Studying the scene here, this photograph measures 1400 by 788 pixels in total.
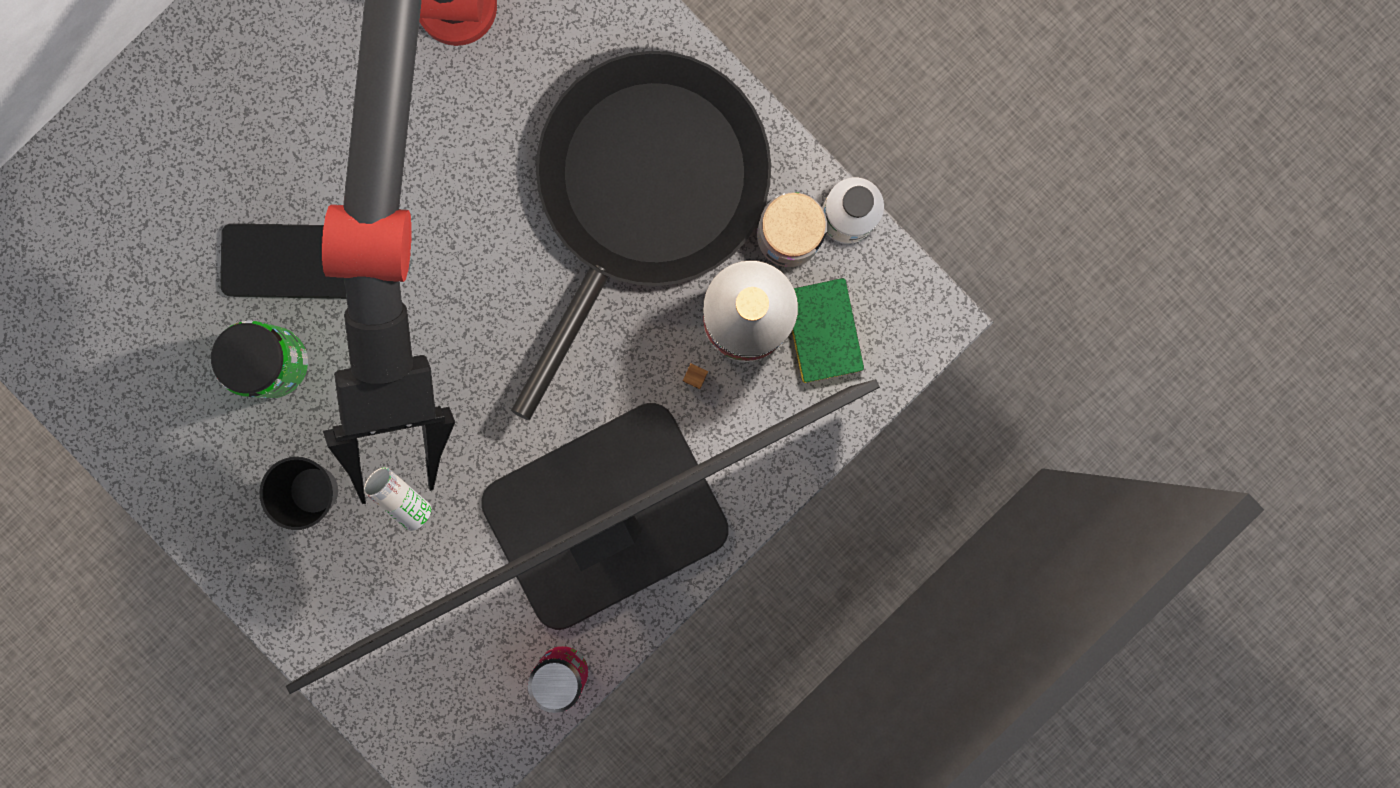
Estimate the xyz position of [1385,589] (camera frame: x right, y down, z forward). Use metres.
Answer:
(0.965, 0.275, 3.215)

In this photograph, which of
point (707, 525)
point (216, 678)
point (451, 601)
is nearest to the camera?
point (451, 601)

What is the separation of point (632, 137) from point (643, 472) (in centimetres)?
34.7

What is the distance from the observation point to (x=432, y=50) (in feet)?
7.78

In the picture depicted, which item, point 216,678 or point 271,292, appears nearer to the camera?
point 271,292

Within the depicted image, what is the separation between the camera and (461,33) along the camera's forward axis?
2.34 metres

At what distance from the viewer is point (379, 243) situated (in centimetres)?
198.1

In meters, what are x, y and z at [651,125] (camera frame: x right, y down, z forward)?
(-0.050, -0.278, 2.367)

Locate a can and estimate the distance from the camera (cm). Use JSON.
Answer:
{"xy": [558, 679], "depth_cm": 222.9}

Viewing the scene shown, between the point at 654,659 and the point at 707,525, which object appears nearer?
the point at 707,525

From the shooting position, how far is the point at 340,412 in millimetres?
2098

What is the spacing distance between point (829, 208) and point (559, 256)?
0.986ft

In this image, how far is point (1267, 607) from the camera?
10.548 feet

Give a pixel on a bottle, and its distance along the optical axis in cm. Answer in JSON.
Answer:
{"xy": [852, 210], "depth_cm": 220.6}

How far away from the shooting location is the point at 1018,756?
10.538ft

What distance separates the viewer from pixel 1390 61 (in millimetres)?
3226

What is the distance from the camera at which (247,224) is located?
2362 mm

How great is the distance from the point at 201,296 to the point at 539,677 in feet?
1.77

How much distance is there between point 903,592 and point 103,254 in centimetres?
131.0
